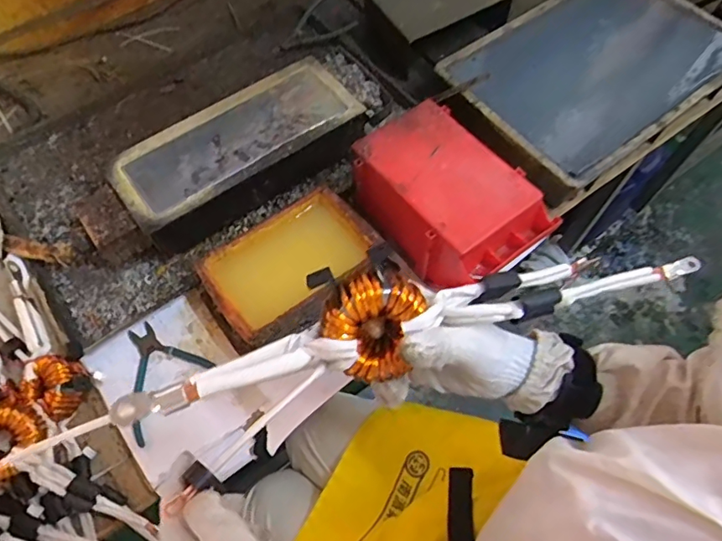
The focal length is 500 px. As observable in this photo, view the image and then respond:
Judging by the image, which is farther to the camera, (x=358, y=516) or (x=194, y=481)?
(x=358, y=516)

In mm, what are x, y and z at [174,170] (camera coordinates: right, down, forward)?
(-246, -132, 658)

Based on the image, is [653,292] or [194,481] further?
[653,292]

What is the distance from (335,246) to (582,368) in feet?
1.127

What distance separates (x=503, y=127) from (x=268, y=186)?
34.8cm

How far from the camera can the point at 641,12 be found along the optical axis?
2.991 ft

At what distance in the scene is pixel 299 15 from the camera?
36.94 inches

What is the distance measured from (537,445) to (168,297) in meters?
0.484

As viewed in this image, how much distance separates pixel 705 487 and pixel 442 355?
0.500 feet

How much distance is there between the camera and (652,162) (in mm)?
1403

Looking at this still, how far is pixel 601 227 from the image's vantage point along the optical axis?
1726mm

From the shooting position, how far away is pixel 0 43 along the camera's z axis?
2.881 ft

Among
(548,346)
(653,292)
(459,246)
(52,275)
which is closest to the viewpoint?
(548,346)

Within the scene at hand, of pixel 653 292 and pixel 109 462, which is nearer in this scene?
pixel 109 462

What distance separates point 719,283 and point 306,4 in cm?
144.5

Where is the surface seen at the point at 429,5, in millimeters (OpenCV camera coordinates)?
(113, -438, 827)

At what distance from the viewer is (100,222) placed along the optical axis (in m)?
0.636

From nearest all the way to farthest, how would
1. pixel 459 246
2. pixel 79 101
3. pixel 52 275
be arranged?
pixel 459 246
pixel 52 275
pixel 79 101

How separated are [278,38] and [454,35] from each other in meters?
0.316

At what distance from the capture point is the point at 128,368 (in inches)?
24.52

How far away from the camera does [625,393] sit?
39.5 centimetres

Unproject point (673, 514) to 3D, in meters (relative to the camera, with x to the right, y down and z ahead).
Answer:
(0.150, 0.117, 0.241)

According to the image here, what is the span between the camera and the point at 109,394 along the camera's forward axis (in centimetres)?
61.0
